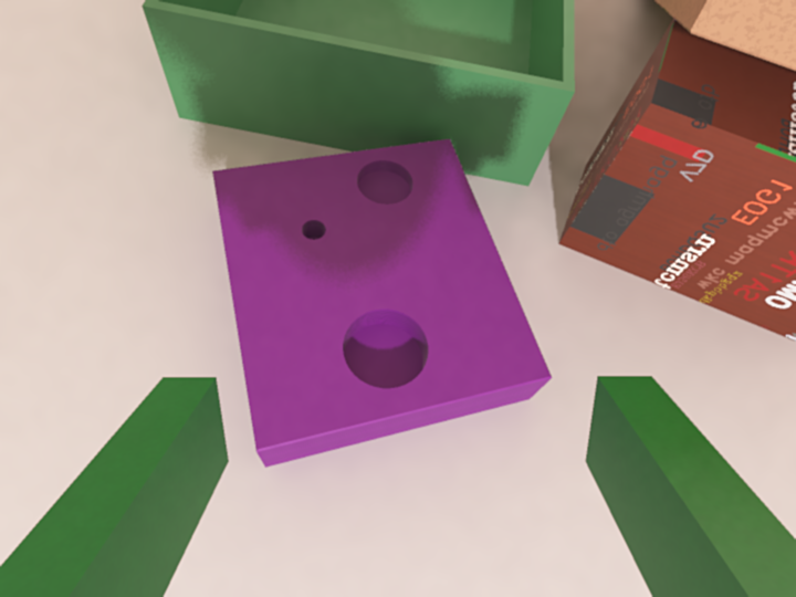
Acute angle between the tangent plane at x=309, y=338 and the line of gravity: 90°
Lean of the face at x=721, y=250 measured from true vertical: 0°
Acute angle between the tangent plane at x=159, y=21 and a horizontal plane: 90°
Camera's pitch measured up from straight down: 29°
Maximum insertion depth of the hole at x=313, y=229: 10 millimetres
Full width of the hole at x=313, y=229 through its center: 8 millimetres
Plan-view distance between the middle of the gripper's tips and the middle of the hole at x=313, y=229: 87 millimetres
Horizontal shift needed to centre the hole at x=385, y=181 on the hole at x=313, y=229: 34 millimetres
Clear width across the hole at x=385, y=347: 27 millimetres
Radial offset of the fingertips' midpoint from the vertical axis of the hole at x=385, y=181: 107 millimetres
